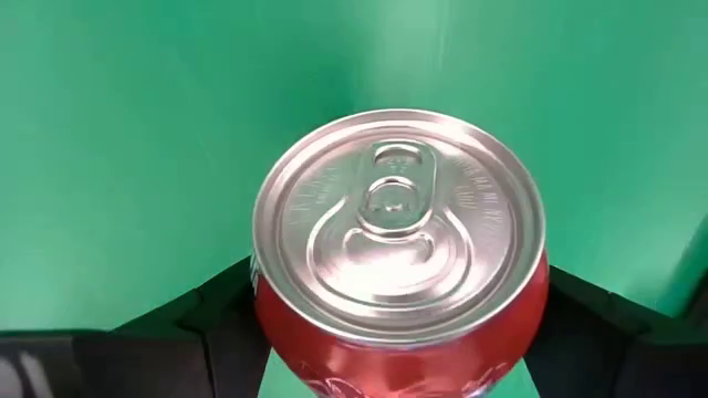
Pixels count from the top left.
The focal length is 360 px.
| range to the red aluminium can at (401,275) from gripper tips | 1.5 in. |
